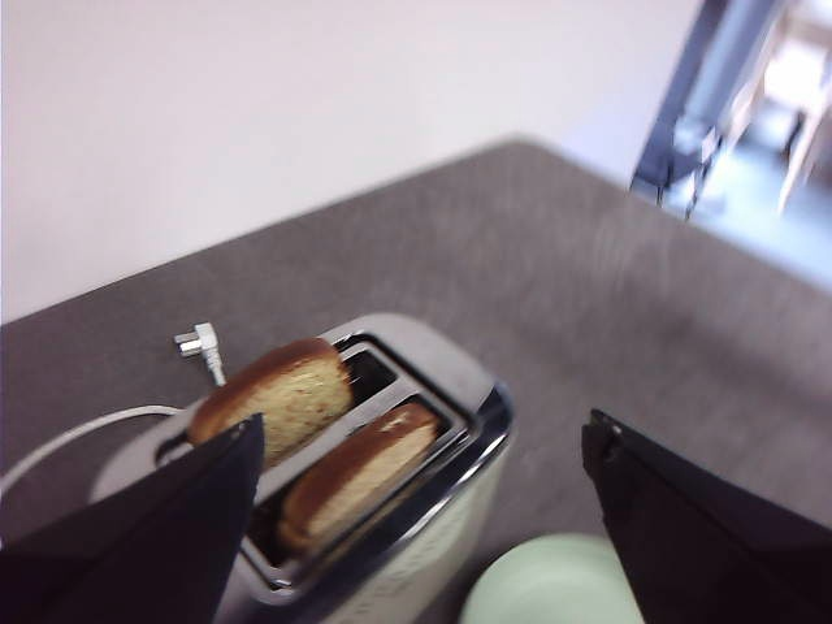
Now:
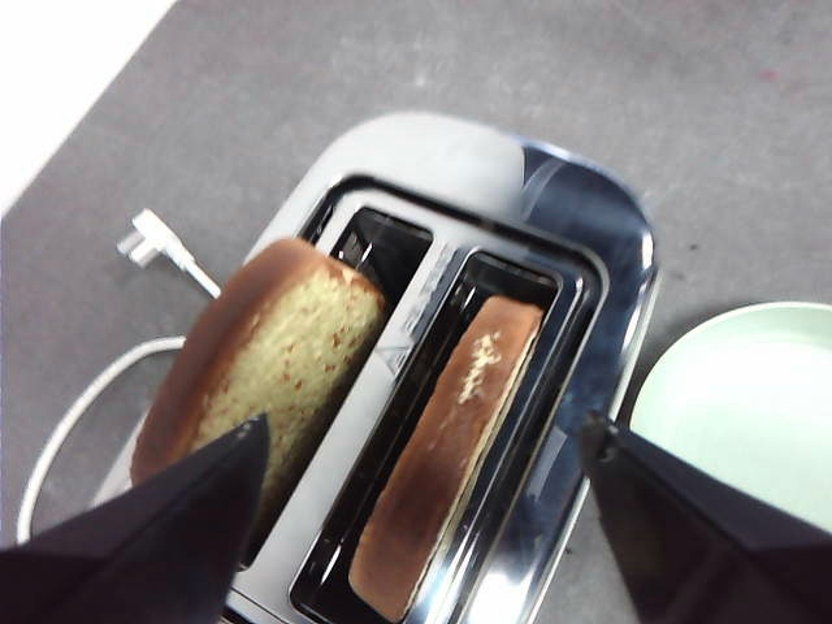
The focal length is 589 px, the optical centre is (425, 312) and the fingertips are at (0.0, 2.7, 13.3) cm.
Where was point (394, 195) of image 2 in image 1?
[384, 353]
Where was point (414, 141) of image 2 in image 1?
[407, 332]
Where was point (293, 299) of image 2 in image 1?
[316, 365]
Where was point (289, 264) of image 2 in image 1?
[323, 350]
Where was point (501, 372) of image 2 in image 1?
[406, 427]
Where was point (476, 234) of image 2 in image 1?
[420, 386]
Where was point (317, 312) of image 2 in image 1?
[322, 383]
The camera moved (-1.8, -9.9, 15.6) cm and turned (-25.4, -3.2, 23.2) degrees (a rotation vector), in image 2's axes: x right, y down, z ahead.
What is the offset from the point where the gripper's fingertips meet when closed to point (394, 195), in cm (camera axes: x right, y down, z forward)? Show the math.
Same point in image 1: (384, 353)
Lens distortion: small
Without the rotation = (384, 353) rotated by (25.4, 3.2, -23.2) degrees = (380, 96)
Disparity in y = 96 − 195 = -99 px
Pixels from centre = 96 − 312 = -216 px
Depth = (focal length × move down − pixels from centre × move ahead) / disparity = (589 × (-9.9) − (-216) × 15.6) / (-99) = (-5831.1 − (-3369.6)) / (-99) = -2461.5 / (-99) = 24.9 cm
Right of the camera = (x − centre x) × depth / focal length = (394 − 425) × 24.9 / 589 = -1.3 cm
Down from the camera = (y − centre y) × depth / focal length = (195 − 312) × 24.9 / 589 = -4.9 cm
From the fingertips = (right, down, depth) − fingertips = (-1.3, -4.9, 24.9) − (0.0, 2.7, 13.3) = (-1.3, -7.6, 11.6) cm
Between the fingers? no
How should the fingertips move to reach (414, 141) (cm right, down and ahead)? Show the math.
Same point in image 1: (407, 332)
Lens distortion: small
Without the rotation = (407, 332) rotated by (25.4, 3.2, -23.2) degrees = (393, 64)
Disparity in y = 64 − 141 = -77 px
Pixels from centre = 64 − 312 = -248 px
Depth = (focal length × move down − pixels from centre × move ahead) / disparity = (589 × (-9.9) − (-248) × 15.6) / (-77) = (-5831.1 − (-3868.8)) / (-77) = -1962.3 / (-77) = 25.5 cm
Right of the camera = (x − centre x) × depth / focal length = (414 − 425) × 25.5 / 589 = -0.5 cm
Down from the camera = (y − centre y) × depth / focal length = (141 − 312) × 25.5 / 589 = -7.4 cm
From the fingertips = (right, down, depth) − fingertips = (-0.5, -7.4, 25.5) − (0.0, 2.7, 13.3) = (-0.5, -10.1, 12.2) cm
Between the fingers? no
